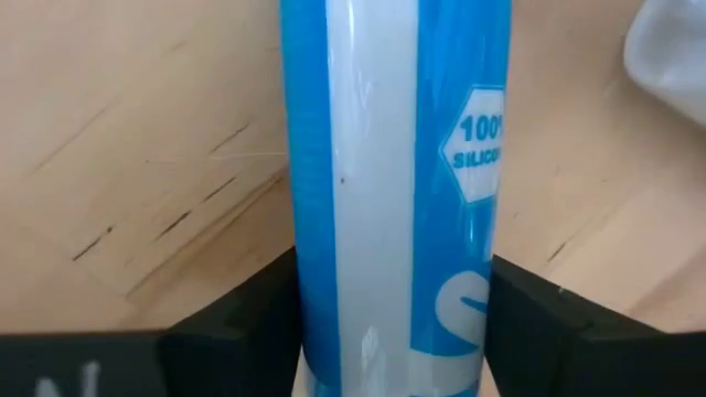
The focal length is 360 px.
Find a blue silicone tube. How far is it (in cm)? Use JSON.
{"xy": [397, 188], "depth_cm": 6.8}
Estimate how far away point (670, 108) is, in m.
0.118
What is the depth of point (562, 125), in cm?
11.0
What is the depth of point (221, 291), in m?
0.102
